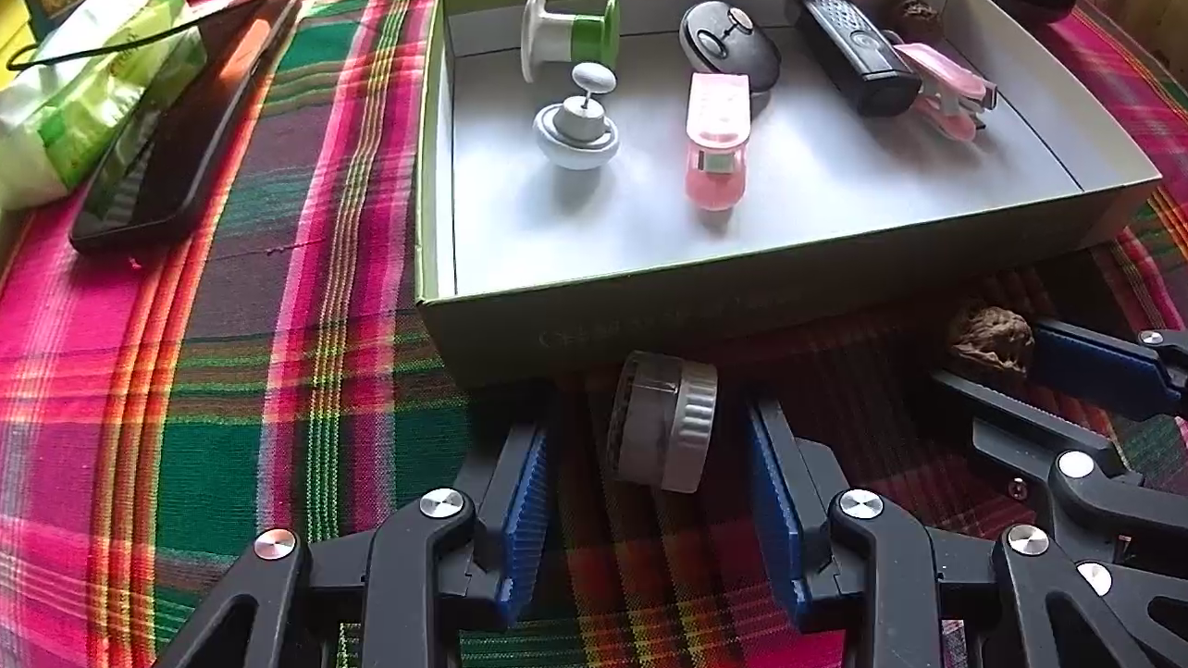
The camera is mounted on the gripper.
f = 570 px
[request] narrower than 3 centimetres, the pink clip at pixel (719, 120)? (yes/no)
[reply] Yes
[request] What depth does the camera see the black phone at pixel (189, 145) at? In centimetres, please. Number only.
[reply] 16.8
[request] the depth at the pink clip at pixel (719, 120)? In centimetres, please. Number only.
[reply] 15.4
